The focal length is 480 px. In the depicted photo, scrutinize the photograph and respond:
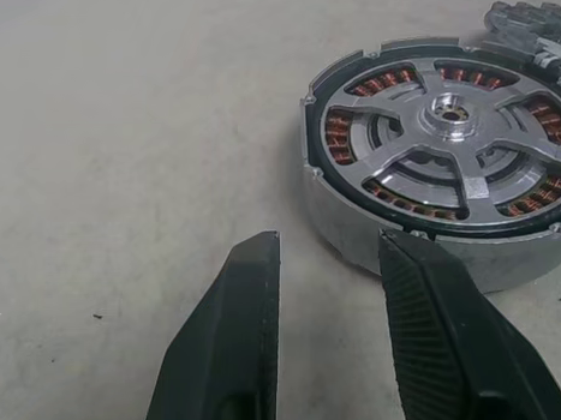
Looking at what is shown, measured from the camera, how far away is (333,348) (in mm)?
108

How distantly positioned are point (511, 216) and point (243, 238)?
6.7 centimetres

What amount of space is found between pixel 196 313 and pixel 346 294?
5.8cm

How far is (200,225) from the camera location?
13.6 cm

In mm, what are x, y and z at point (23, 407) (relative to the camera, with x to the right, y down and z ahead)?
(-58, 45, 106)

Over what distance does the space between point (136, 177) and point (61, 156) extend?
0.030 meters

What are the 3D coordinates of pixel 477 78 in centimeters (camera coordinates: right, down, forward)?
(5.9, -4.0, 14.1)

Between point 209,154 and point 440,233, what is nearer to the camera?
point 440,233

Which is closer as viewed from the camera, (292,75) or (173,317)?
(173,317)

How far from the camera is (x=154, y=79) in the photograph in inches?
7.15

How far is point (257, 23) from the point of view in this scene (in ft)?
0.663

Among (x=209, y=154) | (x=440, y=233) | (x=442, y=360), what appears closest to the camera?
(x=442, y=360)

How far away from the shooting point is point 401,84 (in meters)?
0.140

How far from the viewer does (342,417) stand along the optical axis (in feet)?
0.318

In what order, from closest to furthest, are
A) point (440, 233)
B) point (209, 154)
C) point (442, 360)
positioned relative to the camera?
point (442, 360), point (440, 233), point (209, 154)

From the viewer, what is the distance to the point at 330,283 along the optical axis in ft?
0.402

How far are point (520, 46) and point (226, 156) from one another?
100 mm

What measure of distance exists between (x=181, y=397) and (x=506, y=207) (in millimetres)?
87

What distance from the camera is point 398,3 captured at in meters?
0.204

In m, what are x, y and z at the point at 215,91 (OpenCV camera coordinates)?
(-0.024, -0.044, 0.175)

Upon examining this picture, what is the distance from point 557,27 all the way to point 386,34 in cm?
6.1

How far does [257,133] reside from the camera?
0.159m

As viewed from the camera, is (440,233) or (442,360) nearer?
(442,360)
